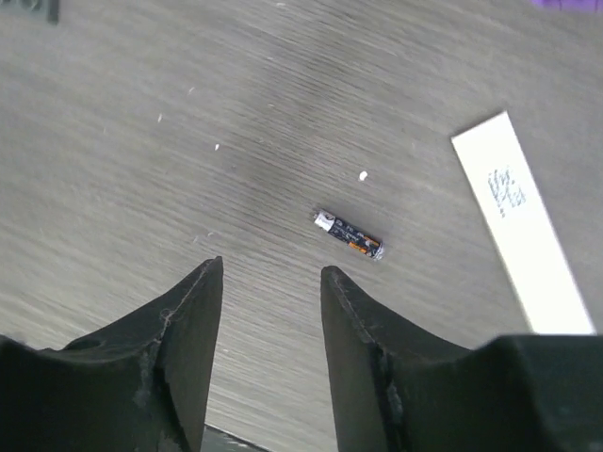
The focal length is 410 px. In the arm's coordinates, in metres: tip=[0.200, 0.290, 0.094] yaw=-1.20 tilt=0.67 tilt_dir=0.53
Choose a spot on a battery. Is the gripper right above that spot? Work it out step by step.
Battery: at (341, 230)
Going straight down, the gripper lands at: (292, 224)
Gap right in the image ≈ 0.028 m
Gap up in the image ≈ -0.002 m
Image right, in the arm's axes = (cos(yaw), sin(yaw)) = (cos(-1.20), sin(-1.20)) = (0.362, -0.932)
Image up, in the arm's axes = (-sin(yaw), cos(yaw)) = (0.932, 0.362)
Move = gap right · image right + gap up · image up = 0.028 · (0.362, -0.932) + (-0.002) · (0.932, 0.362) = (0.008, -0.027) m
New position = tip + move = (0.200, 0.290) + (0.008, -0.027) = (0.208, 0.263) m
Length of the move = √(0.008² + (-0.027)²) = 0.028 m
Lined up (within 0.02 m)? 0.028 ≥ 0.02, so no
